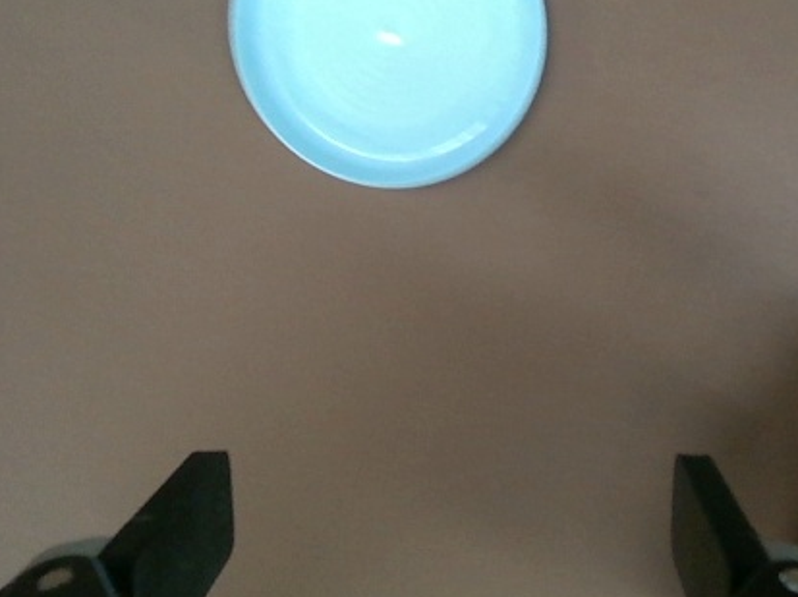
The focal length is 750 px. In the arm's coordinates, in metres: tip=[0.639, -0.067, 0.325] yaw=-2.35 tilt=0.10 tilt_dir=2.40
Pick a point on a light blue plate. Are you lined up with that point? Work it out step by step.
Light blue plate: at (387, 0)
Where the gripper would land: (480, 212)
Offset right in the picture: about -0.052 m
Offset up in the picture: about 0.133 m
Picture right, in the arm's axes = (cos(yaw), sin(yaw)) = (cos(-2.35), sin(-2.35)) = (-0.703, -0.711)
Picture up, in the arm's axes = (-sin(yaw), cos(yaw)) = (0.711, -0.703)
Move = offset right * picture right + offset up * picture up = -0.052 * (-0.703, -0.711) + 0.133 * (0.711, -0.703) = (0.131, -0.057) m
Target = tip + move = (0.639, -0.067) + (0.131, -0.057) = (0.770, -0.124) m
Distance to move = sqrt(0.131^2 + (-0.057)^2) = 0.143 m
Lined up (within 0.02 m)? 0.143 >= 0.02, so no
